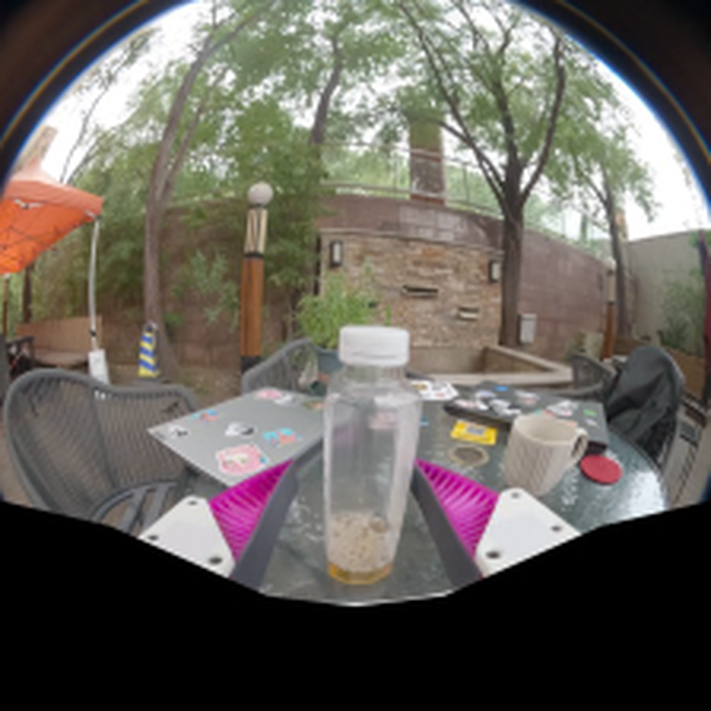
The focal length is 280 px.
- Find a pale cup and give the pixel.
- x=541, y=452
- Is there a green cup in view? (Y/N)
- N
